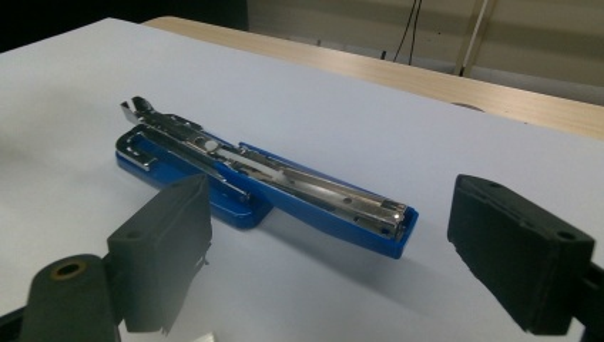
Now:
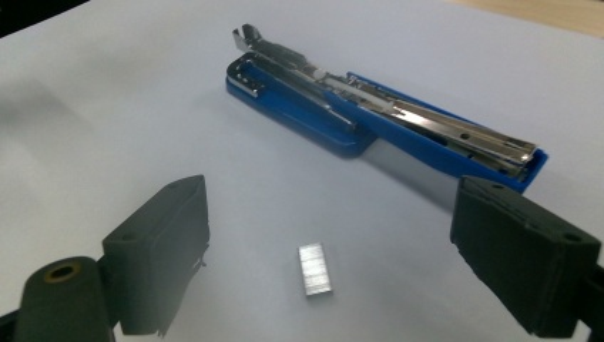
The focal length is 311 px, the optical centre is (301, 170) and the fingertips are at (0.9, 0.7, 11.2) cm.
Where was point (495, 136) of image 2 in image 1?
[372, 198]
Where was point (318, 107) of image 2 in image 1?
[212, 179]
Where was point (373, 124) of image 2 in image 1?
[266, 194]
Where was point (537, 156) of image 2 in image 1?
[409, 214]
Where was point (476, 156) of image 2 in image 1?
[360, 218]
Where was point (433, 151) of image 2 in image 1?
[322, 217]
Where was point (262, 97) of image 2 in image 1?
[154, 171]
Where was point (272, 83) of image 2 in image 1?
[165, 155]
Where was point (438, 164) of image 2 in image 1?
[329, 230]
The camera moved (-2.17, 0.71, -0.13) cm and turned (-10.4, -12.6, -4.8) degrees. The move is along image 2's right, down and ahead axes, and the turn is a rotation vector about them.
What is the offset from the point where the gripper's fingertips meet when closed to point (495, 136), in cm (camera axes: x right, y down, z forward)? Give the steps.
In image 1: (372, 198)
Lens distortion: small
Without the rotation = (372, 198) rotated by (10.4, 12.6, 4.8) degrees = (449, 151)
Disparity in x = 449 − 495 = -46 px
Pixels from centre = 449 − 301 = 148 px
Depth = (focal length × move right − pixels from centre × move ahead) / disparity = (311 × (-2.17) − 148 × (-0.13)) / (-46) = (-674.87 − (-19.24)) / (-46) = -655.63 / (-46) = 14.3 cm
Right of the camera = (x − centre x) × depth / focal length = (495 − 301) × 14.3 / 311 = 8.9 cm
Down from the camera = (y − centre y) × depth / focal length = (136 − 170) × 14.3 / 311 = -1.6 cm
Offset = (right, down, depth) − fingertips = (8.9, -1.6, 14.3) − (0.9, 0.7, 11.2) = (8.0, -2.3, 3.1) cm
Is that point where the fingertips would close? no
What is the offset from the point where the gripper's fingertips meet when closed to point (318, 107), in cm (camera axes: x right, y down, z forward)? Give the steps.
In image 1: (212, 179)
Lens distortion: small
Without the rotation = (212, 179) rotated by (10.4, 12.6, 4.8) degrees = (284, 118)
Disparity in x = 284 − 318 = -34 px
Pixels from centre = 284 − 301 = -17 px
Depth = (focal length × move right − pixels from centre × move ahead) / disparity = (311 × (-2.17) − (-17) × (-0.13)) / (-34) = (-674.87 − 2.21) / (-34) = -677.08 / (-34) = 19.9 cm
Right of the camera = (x − centre x) × depth / focal length = (318 − 301) × 19.9 / 311 = 1.1 cm
Down from the camera = (y − centre y) × depth / focal length = (107 − 170) × 19.9 / 311 = -4.0 cm
Offset = (right, down, depth) − fingertips = (1.1, -4.0, 19.9) − (0.9, 0.7, 11.2) = (0.2, -4.7, 8.7) cm
Is that point where the fingertips would close? no
